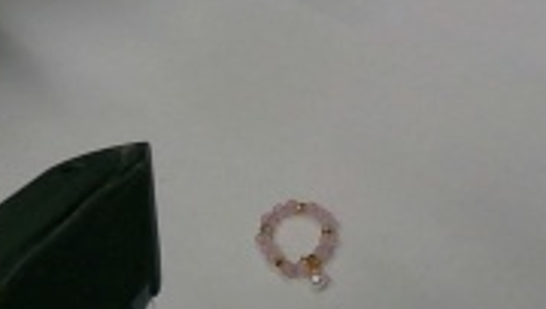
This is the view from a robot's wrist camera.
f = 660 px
- what is distance of the point at (180, 62) to the camera
Answer in mm.
- 302 mm
- Please give distance of the point at (207, 46) from the point at (180, 62). Answer in mm.
- 14 mm
- How far away from the viewer does the point at (92, 216) sit? Answer in mm.
- 79 mm
- What is the distance between the camera and the point at (207, 46)? Answer in mm.
- 304 mm
- How far from the point at (92, 216) is the point at (538, 86)? Answer in mm.
- 181 mm
- Is the point at (404, 301) farther from the camera than the point at (538, 86), or is it the other way around?
- the point at (538, 86)
- Estimate depth: the point at (198, 228). Answer in mm.
- 232 mm
- Not the pixel distance, the real one: how far is the point at (538, 140) from the point at (198, 228)? Answer in mm.
- 117 mm
